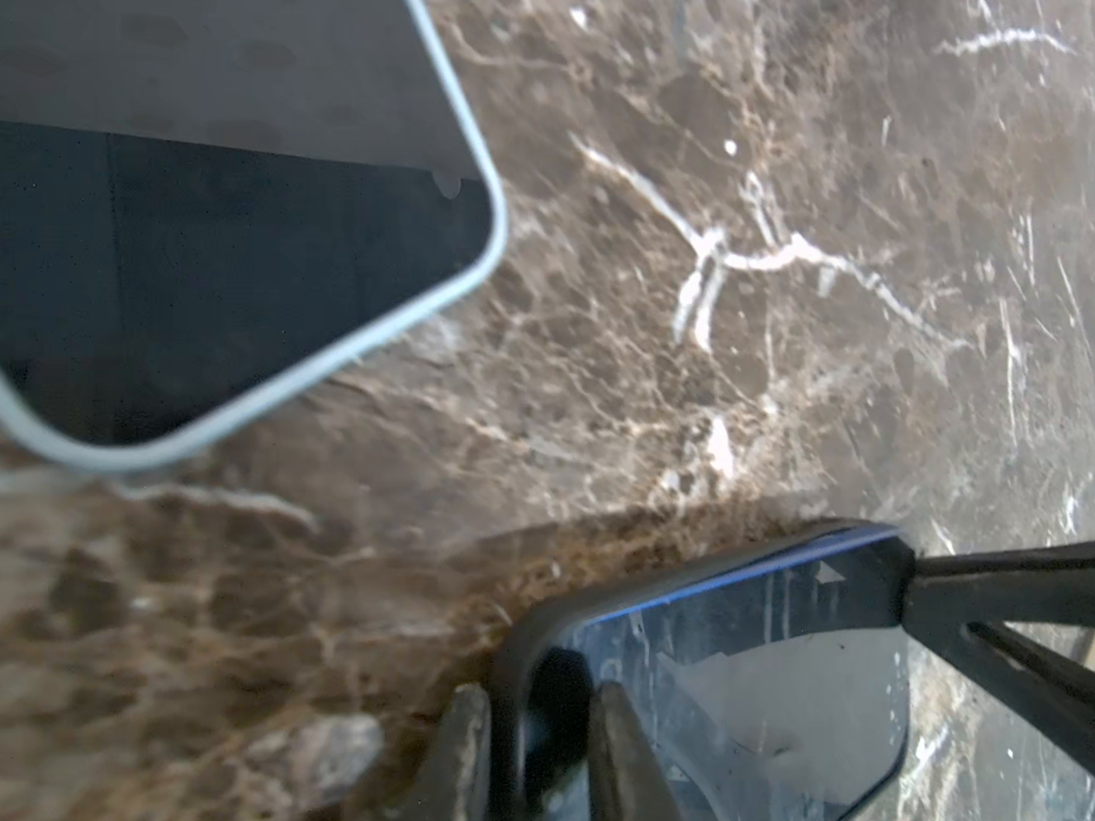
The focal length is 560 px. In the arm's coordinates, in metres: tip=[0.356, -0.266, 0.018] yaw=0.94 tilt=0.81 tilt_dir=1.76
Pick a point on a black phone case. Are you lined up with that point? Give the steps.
Black phone case: at (517, 645)
Spot straight below the gripper: (530, 721)
Gap right in the picture ≈ 0.000 m
Gap up in the picture ≈ 0.011 m
Picture right, in the arm's axes = (cos(yaw), sin(yaw)) = (cos(0.94), sin(0.94)) = (0.590, 0.808)
Picture up, in the arm's axes = (-sin(yaw), cos(yaw)) = (-0.808, 0.590)
Move = gap right · picture right + gap up · picture up = 0.000 · (0.590, 0.808) + 0.011 · (-0.808, 0.590) = (-0.009, 0.006) m
Goal = tip + move = (0.356, -0.266) + (-0.009, 0.006) = (0.347, -0.260) m
Length of the move = √((-0.009)² + 0.006²) = 0.011 m
Lined up (within 0.02 m)? 0.011 < 0.02, so yes
